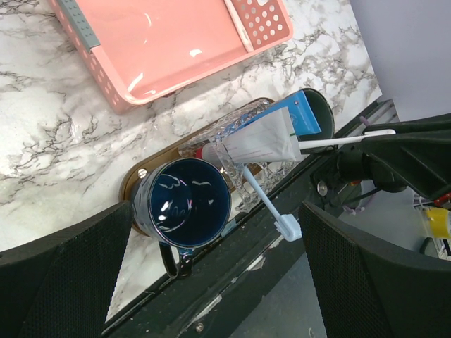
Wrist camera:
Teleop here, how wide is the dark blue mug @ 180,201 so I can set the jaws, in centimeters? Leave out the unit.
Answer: 9.0
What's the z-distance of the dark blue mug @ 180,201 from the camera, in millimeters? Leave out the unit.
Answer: 341
